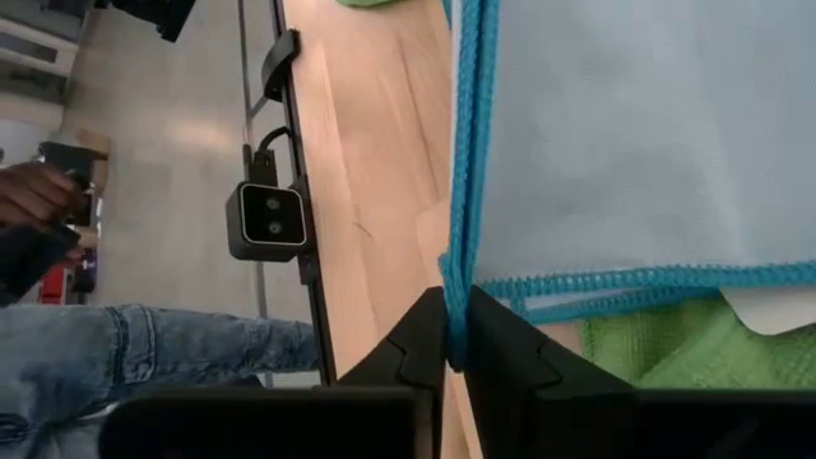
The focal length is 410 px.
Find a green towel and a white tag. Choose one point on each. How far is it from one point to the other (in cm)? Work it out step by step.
Green towel: pixel (684, 346), depth ≈ 12.9 cm
White tag: pixel (774, 310), depth ≈ 11.3 cm
Offset in the image plane ≈ 2.0 cm
Depth offset = 12.9 - 11.3 = 1.6 cm
Straight-line distance = sqrt(offset in the image plane^2 + depth offset^2) = sqrt(2.0^2 + 1.6^2) = 2.6 cm
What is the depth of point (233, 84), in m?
2.626
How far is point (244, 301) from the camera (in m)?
2.178
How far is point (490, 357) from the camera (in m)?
0.077
